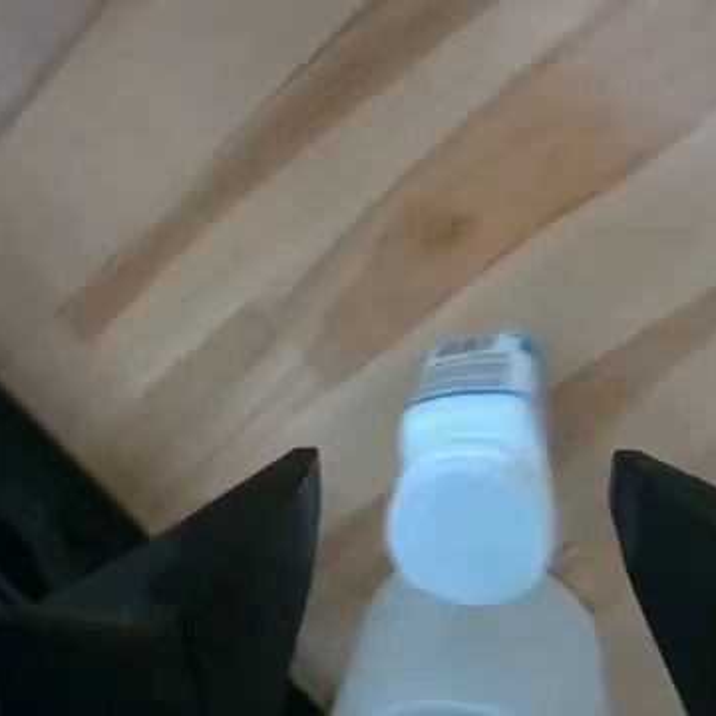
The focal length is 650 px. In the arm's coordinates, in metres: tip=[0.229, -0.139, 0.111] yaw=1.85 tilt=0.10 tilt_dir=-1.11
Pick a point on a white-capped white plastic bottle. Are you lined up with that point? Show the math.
White-capped white plastic bottle: pixel (472, 488)
Going straight down, the gripper lands at: (475, 297)
Offset right in the image ≈ 0.001 m
Offset up in the image ≈ -0.026 m
Image right, in the arm's axes = (cos(yaw), sin(yaw)) = (cos(1.85), sin(1.85)) = (-0.276, 0.961)
Image up, in the arm's axes = (-sin(yaw), cos(yaw)) = (-0.961, -0.276)
Move = offset right × image right + offset up × image up = 0.001 × (-0.276, 0.961) + (-0.026) × (-0.961, -0.276) = (0.025, 0.008) m
Target = tip + move = (0.229, -0.139) + (0.025, 0.008) = (0.254, -0.131) m
Distance to move = √(0.025² + 0.008²) = 0.026 m
Lined up (within 0.02 m)? 0.026 ≥ 0.02, so no
